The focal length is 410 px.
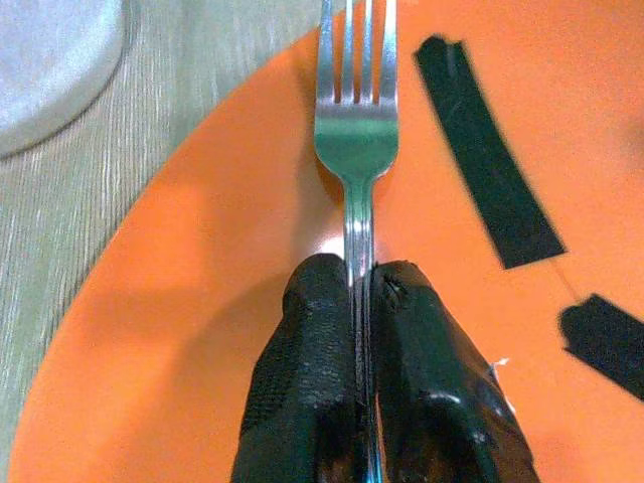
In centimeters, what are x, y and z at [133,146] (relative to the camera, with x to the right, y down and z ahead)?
(-6.7, -3.3, 14.2)

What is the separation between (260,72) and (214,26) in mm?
46

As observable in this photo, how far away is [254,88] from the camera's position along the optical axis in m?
0.130

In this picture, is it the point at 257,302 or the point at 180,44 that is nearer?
the point at 257,302

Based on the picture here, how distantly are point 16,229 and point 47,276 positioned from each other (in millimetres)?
22

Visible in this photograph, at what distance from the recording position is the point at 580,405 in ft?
0.328

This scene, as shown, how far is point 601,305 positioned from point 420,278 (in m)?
0.060

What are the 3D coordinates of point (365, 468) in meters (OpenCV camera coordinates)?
(0.008, 0.044, 0.078)

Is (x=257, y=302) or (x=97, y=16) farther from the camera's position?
(x=97, y=16)

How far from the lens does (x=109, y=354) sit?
105 millimetres

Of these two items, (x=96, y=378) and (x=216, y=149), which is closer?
(x=96, y=378)

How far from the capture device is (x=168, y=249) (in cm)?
11.4

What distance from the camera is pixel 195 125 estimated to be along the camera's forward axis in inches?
5.63

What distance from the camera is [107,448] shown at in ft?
0.321

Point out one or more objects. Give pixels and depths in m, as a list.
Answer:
- fork (356,121): 0.115 m

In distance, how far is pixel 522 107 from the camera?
4.90 inches

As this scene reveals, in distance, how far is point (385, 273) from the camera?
0.285 ft

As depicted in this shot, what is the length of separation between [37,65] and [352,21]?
0.309 feet
